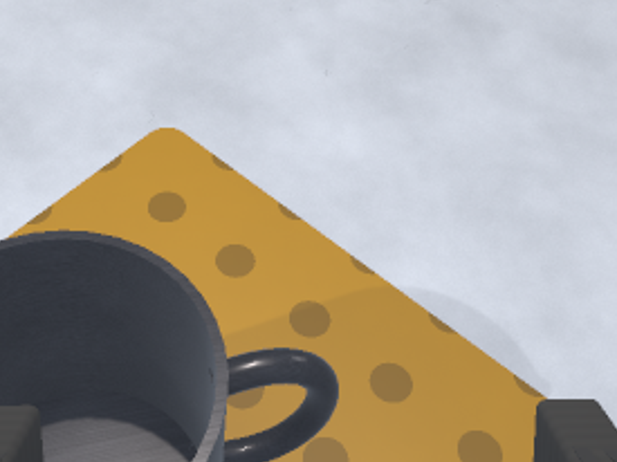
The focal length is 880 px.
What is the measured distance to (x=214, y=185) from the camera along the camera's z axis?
38.8 centimetres

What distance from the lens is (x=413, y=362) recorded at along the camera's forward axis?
0.35 meters

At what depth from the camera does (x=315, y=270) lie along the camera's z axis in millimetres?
368

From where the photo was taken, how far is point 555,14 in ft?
1.58

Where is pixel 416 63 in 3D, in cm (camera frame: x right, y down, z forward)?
(5.5, -8.6, 44.8)

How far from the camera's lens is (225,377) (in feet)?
0.74

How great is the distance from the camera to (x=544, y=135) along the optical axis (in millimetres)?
427

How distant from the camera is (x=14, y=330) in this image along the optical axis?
10.84 inches

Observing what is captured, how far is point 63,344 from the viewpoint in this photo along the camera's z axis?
0.962 feet
